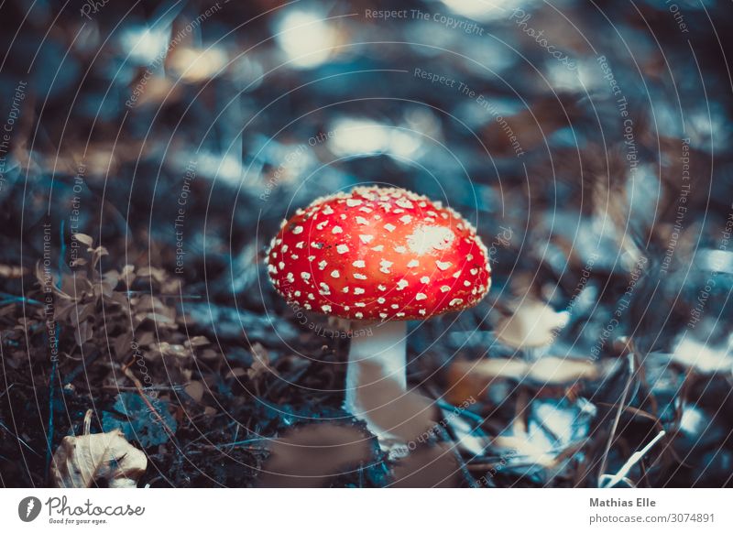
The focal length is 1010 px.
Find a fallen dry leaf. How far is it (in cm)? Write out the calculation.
Position in the image: (515, 371)
Edge pixels: (449, 380), (601, 367)
Size in pixels = √((601 - 449)² + (380 - 367)²) = 153 px
Real size ≈ 6.8 cm
Depth = focal length · real size / size in pixels = 1010 · 6.8 / 153 = 44.9 cm
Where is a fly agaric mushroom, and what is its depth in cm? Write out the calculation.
Position in the image: (378, 275)
Edge pixels: (276, 289), (486, 256)
Size in pixels = √((486 - 276)² + (289 - 256)²) = 213 px
Real size ≈ 9.0 cm
Depth = focal length · real size / size in pixels = 1010 · 9.0 / 213 = 42.7 cm
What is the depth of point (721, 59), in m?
0.421
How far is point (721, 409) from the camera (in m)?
0.434
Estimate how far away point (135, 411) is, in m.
0.432
